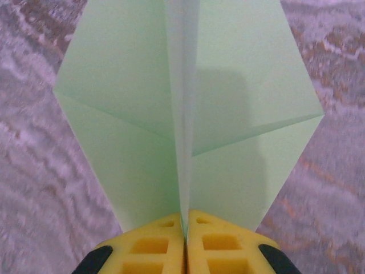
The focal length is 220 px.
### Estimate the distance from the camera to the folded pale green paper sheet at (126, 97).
10.5 cm

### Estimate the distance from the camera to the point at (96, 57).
10.5 cm

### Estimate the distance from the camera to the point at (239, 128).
10.2 cm

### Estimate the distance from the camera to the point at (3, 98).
17.4 cm

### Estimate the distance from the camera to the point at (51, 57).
16.8 cm

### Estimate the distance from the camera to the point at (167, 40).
10.0 cm

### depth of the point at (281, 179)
10.2 cm

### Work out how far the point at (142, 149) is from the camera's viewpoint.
10.6 cm

